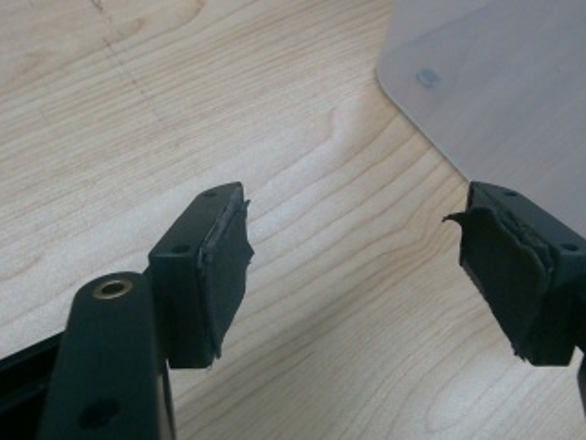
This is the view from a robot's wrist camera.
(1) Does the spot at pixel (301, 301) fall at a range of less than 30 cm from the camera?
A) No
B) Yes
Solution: B) Yes
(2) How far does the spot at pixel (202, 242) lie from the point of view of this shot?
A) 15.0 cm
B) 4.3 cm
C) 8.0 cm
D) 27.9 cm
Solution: C) 8.0 cm
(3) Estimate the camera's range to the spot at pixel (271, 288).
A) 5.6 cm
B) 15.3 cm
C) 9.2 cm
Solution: B) 15.3 cm
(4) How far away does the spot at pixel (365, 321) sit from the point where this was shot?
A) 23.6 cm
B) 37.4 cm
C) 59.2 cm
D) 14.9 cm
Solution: D) 14.9 cm
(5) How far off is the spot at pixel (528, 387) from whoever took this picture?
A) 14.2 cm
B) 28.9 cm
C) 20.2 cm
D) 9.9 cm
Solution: A) 14.2 cm
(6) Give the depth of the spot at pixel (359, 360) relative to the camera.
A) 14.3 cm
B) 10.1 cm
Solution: A) 14.3 cm
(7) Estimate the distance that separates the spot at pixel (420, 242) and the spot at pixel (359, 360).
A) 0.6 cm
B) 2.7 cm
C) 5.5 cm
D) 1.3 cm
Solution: C) 5.5 cm
